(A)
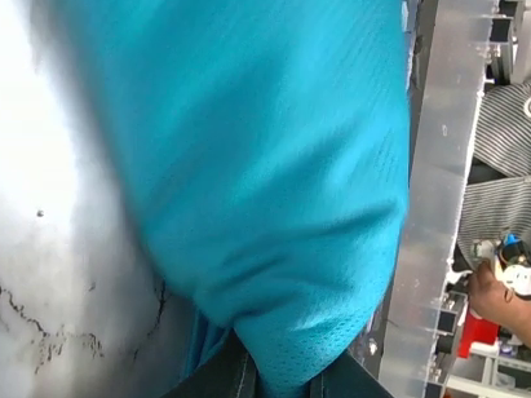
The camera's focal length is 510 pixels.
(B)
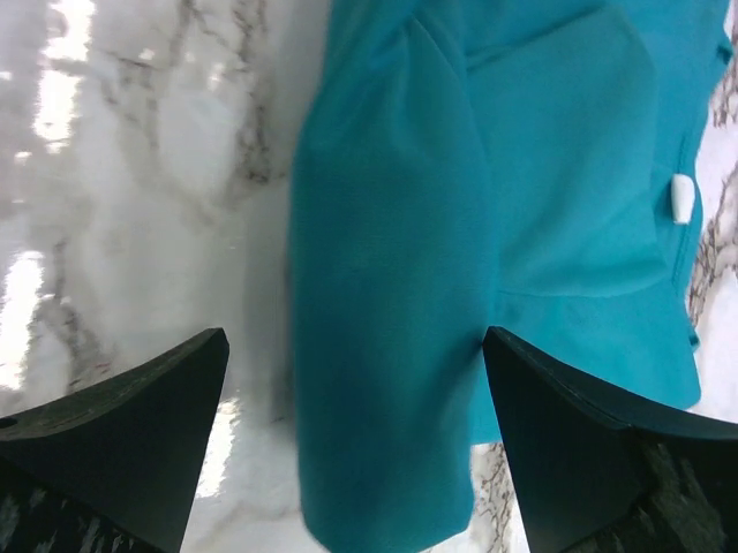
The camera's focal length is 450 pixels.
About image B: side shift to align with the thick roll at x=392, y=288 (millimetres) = right: 12
